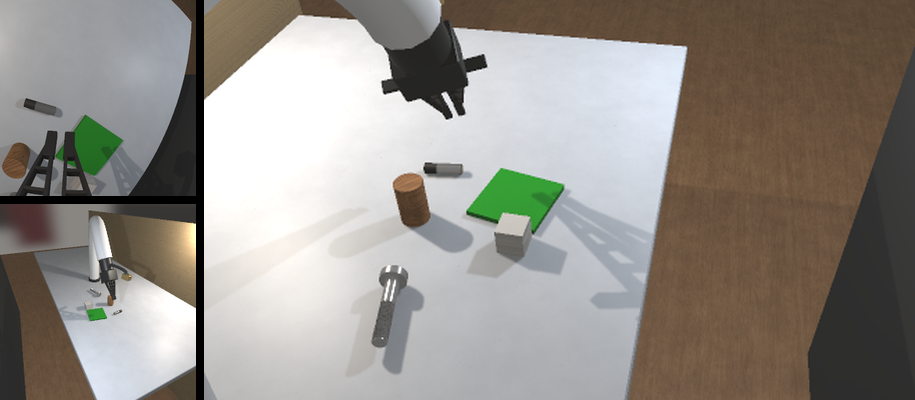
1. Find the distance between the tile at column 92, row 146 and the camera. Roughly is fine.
232 millimetres
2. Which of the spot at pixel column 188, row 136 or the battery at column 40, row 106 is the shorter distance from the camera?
the battery at column 40, row 106
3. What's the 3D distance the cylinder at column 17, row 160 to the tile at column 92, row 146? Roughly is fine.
131 millimetres
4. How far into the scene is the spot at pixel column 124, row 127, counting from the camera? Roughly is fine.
258 millimetres
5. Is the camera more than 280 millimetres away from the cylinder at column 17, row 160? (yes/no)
no
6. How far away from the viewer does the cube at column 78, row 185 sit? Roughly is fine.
209 millimetres
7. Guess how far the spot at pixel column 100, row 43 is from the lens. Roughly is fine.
225 millimetres
